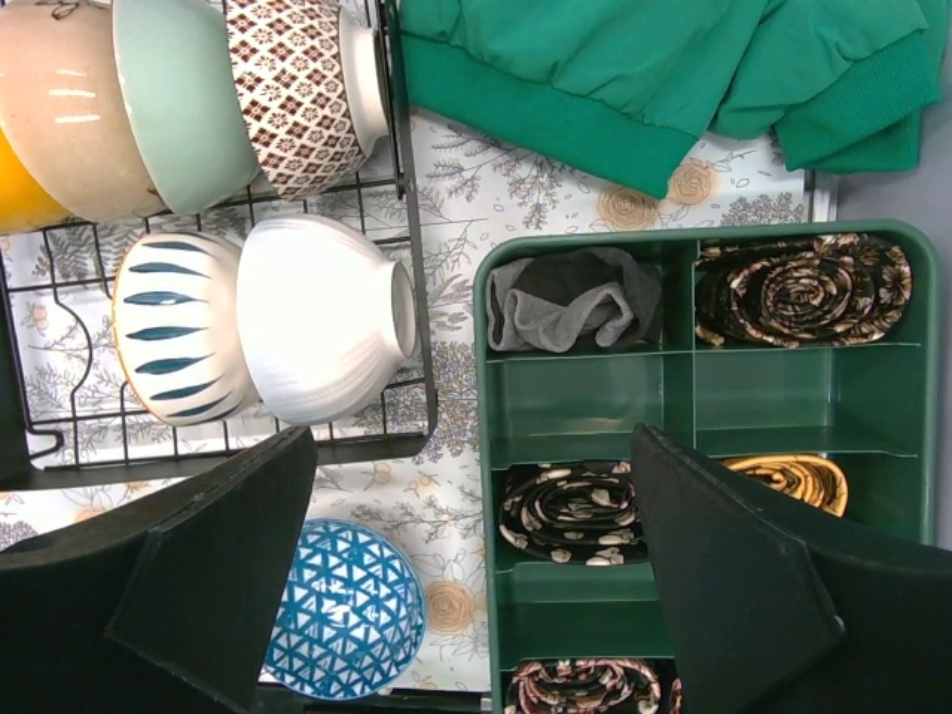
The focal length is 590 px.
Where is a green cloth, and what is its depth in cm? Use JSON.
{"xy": [610, 88], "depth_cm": 32.9}
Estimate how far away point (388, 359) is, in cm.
30.9
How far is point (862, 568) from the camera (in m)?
0.059
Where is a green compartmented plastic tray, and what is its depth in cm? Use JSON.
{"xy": [857, 405], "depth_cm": 35.5}
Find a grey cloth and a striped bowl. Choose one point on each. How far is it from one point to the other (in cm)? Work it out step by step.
Grey cloth: pixel (563, 298), depth ≈ 34.4 cm
Striped bowl: pixel (173, 293), depth ≈ 28.5 cm
Offset across the image ≈ 19.9 cm
Depth offset = 34.4 - 28.5 = 5.9 cm
Distance = sqrt(offset across the image^2 + depth offset^2) = sqrt(19.9^2 + 5.9^2) = 20.8 cm
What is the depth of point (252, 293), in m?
0.273
